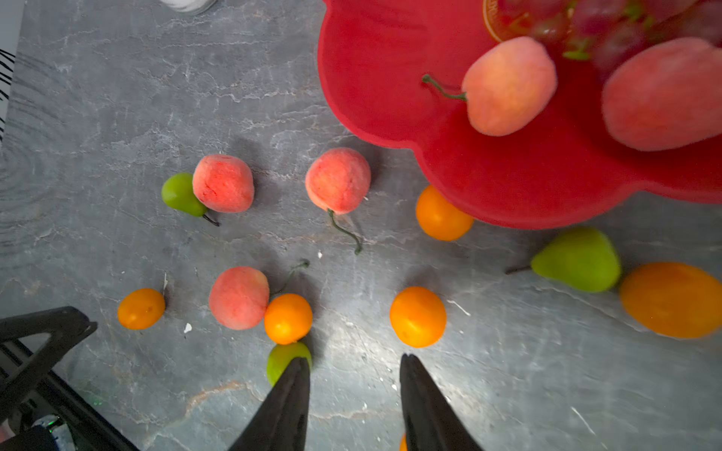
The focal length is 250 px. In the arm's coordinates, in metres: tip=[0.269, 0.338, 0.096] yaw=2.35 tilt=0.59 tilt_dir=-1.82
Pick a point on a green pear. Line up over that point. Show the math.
Green pear: pixel (580, 259)
Spot straight below the gripper: (390, 305)
Error right in the image ≈ 0.095 m
Error up in the image ≈ 0.035 m
Image right, in the arm's axes = (cos(yaw), sin(yaw)) = (cos(2.35), sin(2.35)) = (-0.703, 0.711)
Image up, in the arm's axes = (-sin(yaw), cos(yaw)) = (-0.711, -0.703)
Move = error right · image right + error up · image up = 0.095 · (-0.703, 0.711) + 0.035 · (-0.711, -0.703) = (-0.092, 0.043) m
Goal = tip + move = (0.269, 0.338) + (-0.092, 0.043) = (0.177, 0.381) m
Length of the move = √((-0.092)² + 0.043²) = 0.102 m
Lined up already (within 0.02 m)? 0.102 ≥ 0.02, so no
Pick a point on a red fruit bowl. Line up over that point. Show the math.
Red fruit bowl: pixel (542, 177)
Spot straight below the gripper: (390, 305)
Error right in the image ≈ 0.079 m
Error up in the image ≈ 0.072 m
Image right, in the arm's axes = (cos(yaw), sin(yaw)) = (cos(2.35), sin(2.35)) = (-0.703, 0.711)
Image up, in the arm's axes = (-sin(yaw), cos(yaw)) = (-0.711, -0.703)
Move = error right · image right + error up · image up = 0.079 · (-0.703, 0.711) + 0.072 · (-0.711, -0.703) = (-0.107, 0.006) m
Goal = tip + move = (0.269, 0.338) + (-0.107, 0.006) = (0.162, 0.344) m
Length of the move = √((-0.107)² + 0.006²) = 0.107 m
Lined up already (within 0.02 m)? 0.107 ≥ 0.02, so no
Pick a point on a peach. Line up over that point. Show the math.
Peach: pixel (222, 176)
Spot straight below the gripper: (390, 305)
Error right in the image ≈ -0.112 m
Error up in the image ≈ 0.084 m
Image right, in the arm's axes = (cos(yaw), sin(yaw)) = (cos(2.35), sin(2.35)) = (-0.703, 0.711)
Image up, in the arm's axes = (-sin(yaw), cos(yaw)) = (-0.711, -0.703)
Move = error right · image right + error up · image up = -0.112 · (-0.703, 0.711) + 0.084 · (-0.711, -0.703) = (0.019, -0.139) m
Goal = tip + move = (0.269, 0.338) + (0.019, -0.139) = (0.288, 0.199) m
Length of the move = √(0.019² + (-0.139)²) = 0.140 m
Lined up already (within 0.02 m)? 0.140 ≥ 0.02, so no
